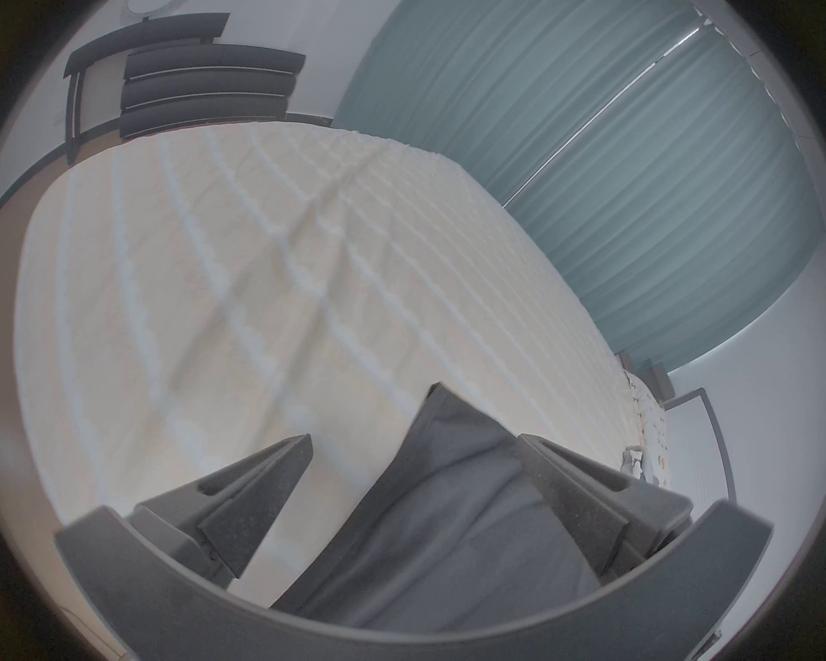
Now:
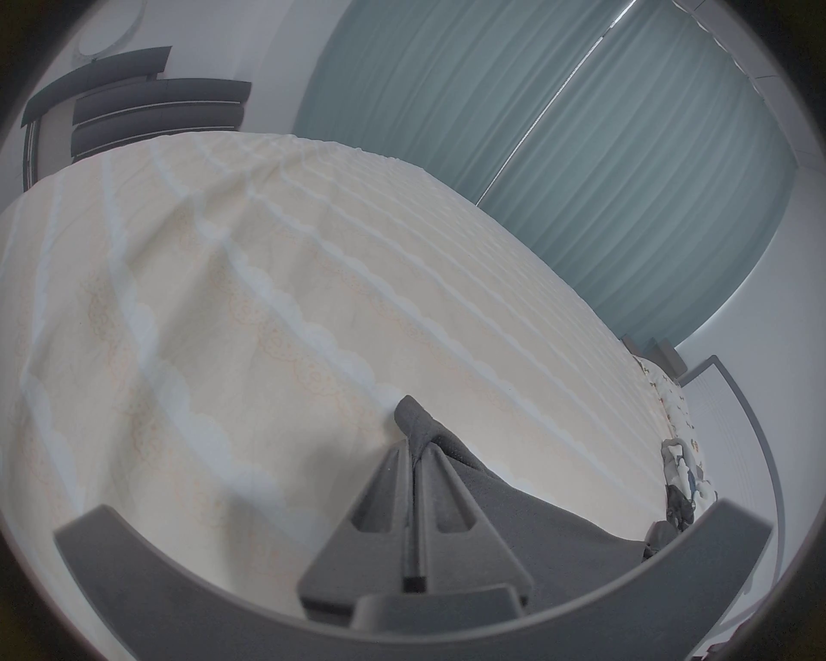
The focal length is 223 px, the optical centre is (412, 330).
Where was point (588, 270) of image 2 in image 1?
[598, 283]
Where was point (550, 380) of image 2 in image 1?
[521, 355]
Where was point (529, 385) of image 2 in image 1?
[504, 353]
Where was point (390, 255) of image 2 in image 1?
[430, 256]
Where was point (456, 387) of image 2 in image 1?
[458, 339]
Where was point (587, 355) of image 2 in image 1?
[565, 352]
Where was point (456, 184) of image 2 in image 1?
[489, 181]
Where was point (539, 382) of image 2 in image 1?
[512, 354]
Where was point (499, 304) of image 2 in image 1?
[498, 299]
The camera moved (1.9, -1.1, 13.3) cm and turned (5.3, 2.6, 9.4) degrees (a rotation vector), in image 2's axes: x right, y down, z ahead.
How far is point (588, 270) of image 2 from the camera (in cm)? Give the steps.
Match in image 1: (598, 283)
Lens distortion: too large to triangulate
Depth ≈ 110.4 cm
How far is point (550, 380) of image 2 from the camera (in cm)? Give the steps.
Match in image 1: (521, 355)
Lens distortion: too large to triangulate
Depth ≈ 23.2 cm
